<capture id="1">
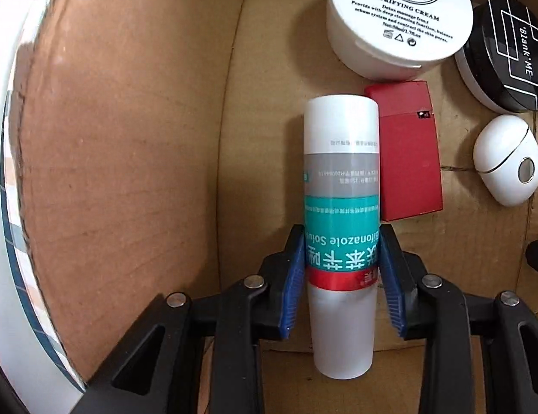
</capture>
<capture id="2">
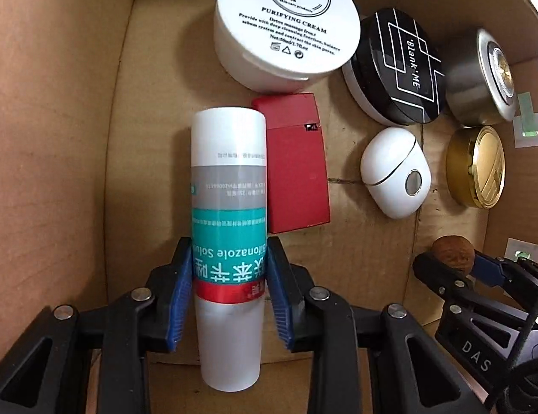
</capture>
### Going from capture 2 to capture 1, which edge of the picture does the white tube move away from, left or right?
left

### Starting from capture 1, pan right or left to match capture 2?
right

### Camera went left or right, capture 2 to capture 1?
left

